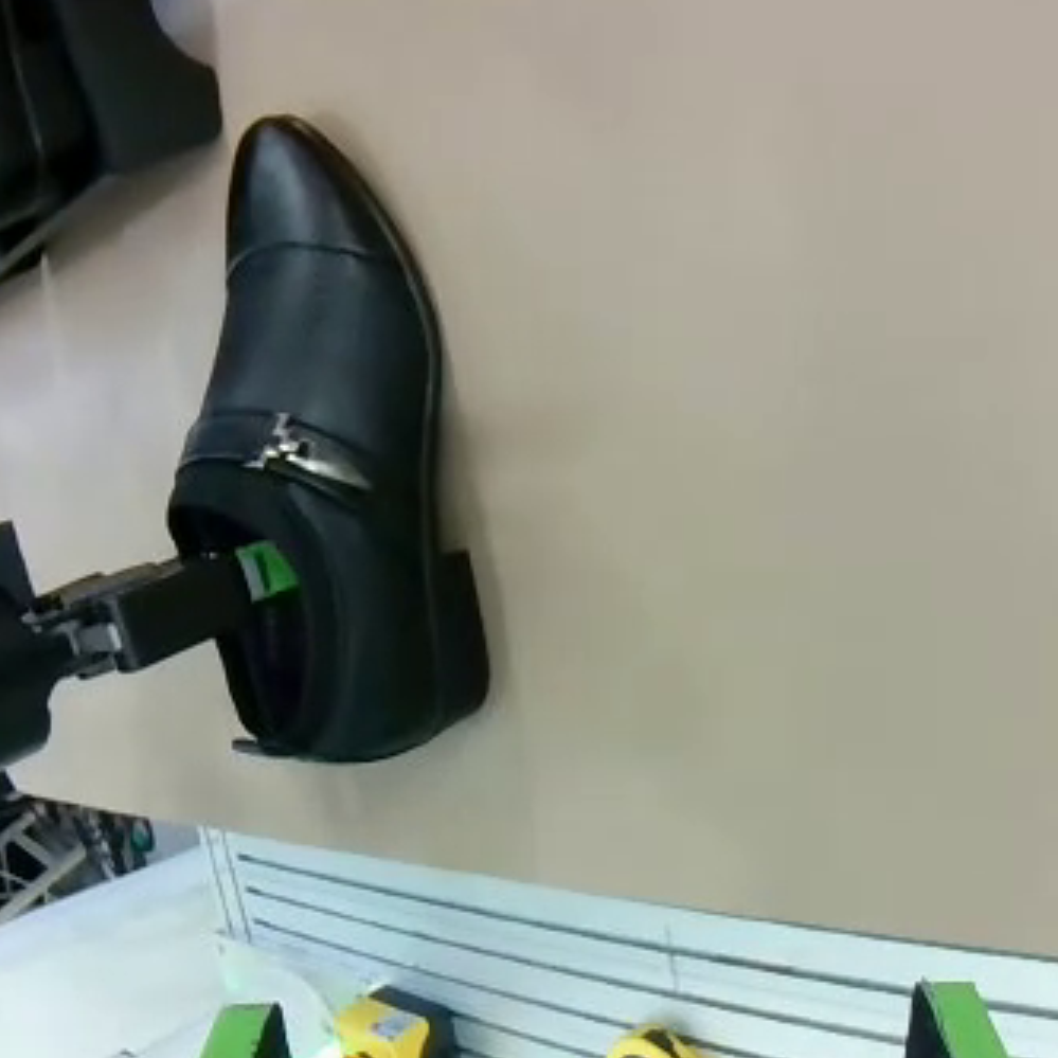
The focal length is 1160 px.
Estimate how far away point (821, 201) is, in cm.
33.0
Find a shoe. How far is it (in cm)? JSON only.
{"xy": [309, 462], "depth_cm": 41.6}
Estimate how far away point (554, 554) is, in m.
0.442
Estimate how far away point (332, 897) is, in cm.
88.3
